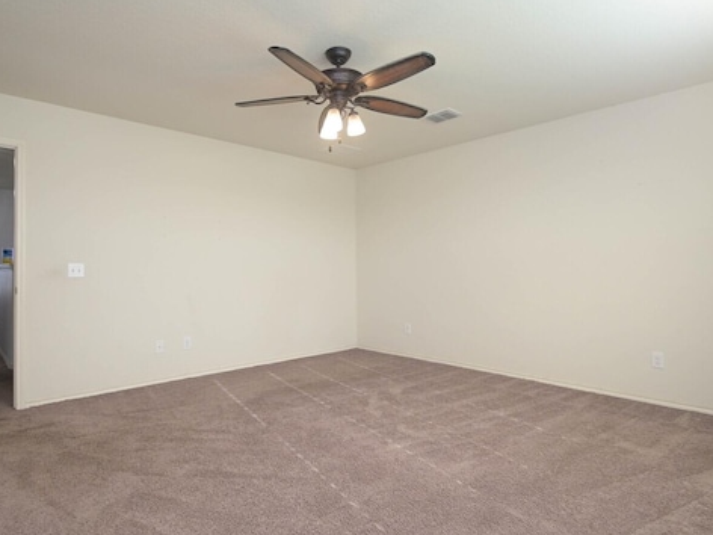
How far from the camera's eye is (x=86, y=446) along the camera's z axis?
261 cm

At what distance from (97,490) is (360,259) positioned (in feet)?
13.9

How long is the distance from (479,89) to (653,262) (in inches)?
78.5

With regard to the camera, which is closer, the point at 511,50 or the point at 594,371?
the point at 511,50

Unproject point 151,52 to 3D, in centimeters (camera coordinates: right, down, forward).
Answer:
(-130, -136, 260)

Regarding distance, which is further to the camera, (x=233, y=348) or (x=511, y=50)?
(x=233, y=348)

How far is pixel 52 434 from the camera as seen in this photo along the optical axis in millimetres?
2780

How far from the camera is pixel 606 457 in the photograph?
105 inches

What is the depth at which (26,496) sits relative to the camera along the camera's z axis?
2041 mm

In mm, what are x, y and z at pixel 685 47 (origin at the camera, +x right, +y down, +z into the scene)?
(2041, -1376, 2786)

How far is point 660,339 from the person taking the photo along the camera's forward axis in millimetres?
3615

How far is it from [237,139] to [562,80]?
3070mm

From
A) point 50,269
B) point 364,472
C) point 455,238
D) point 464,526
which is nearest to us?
point 464,526

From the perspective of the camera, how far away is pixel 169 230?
415 cm

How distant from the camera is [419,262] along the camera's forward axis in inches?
207

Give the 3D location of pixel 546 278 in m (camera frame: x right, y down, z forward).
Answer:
(1.81, 0.11, 4.25)

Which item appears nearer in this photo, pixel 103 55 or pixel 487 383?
pixel 103 55

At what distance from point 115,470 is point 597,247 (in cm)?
404

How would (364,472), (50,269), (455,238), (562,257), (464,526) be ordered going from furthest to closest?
(455,238) > (562,257) > (50,269) > (364,472) > (464,526)

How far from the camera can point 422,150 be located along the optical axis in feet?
16.6

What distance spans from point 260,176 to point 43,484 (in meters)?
3.56

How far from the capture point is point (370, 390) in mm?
3942

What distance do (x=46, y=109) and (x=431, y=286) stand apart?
420 centimetres
